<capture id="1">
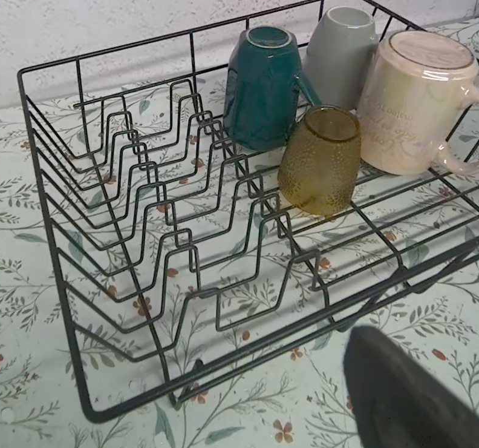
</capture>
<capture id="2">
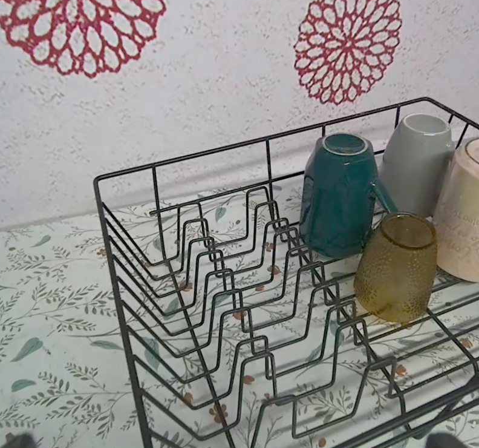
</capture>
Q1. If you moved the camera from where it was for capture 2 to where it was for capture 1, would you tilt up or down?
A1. down

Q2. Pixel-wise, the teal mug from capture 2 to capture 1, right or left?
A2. left

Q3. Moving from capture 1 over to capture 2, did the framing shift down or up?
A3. up

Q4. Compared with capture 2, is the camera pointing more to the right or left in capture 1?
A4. right

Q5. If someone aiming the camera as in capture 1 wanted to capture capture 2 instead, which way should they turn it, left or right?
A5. left

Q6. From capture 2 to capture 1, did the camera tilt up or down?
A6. down

